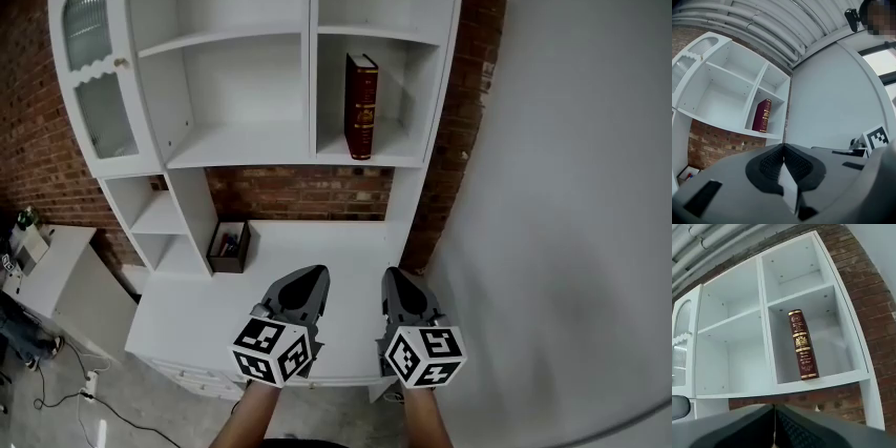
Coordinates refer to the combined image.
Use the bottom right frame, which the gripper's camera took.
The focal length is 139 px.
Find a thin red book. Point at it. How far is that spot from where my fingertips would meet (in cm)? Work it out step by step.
Where the fingertips would meet: at (770, 403), depth ≈ 10.7 cm
Thin red book: at (803, 344), depth ≈ 41.0 cm
Ahead = object depth - fingertip depth = 41.0 - 10.7 = 30.3 cm
Right of the fingertips ≈ 7.7 cm
Down from the fingertips ≈ -3.1 cm
Total distance = √(ahead² + right² + down²) = √(30.3² + 7.7² + (-3.1)²) = 31.4 cm
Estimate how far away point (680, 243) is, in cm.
100.9
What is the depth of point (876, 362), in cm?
58.1
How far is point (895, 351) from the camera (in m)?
0.555
